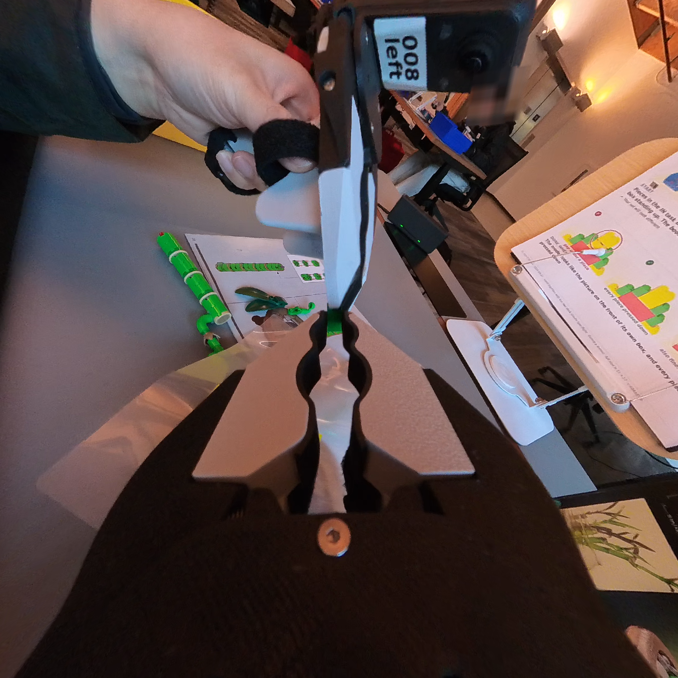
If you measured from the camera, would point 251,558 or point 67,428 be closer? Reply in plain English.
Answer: Point 251,558 is nearer the lens.
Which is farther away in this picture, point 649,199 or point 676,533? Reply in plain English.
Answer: Point 649,199, it's more distant.
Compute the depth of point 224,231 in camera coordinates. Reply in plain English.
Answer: Approximately 33.6 cm.
